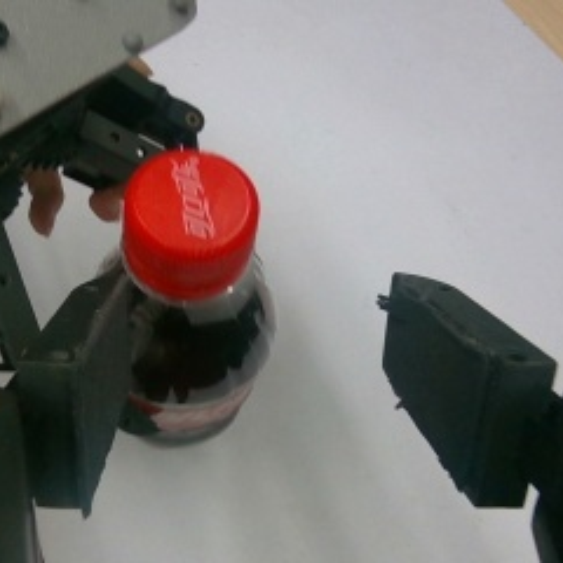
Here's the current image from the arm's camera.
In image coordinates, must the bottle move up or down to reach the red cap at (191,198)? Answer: up
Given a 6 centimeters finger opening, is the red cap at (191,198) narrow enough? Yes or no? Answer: yes
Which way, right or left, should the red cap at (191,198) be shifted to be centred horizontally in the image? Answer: right
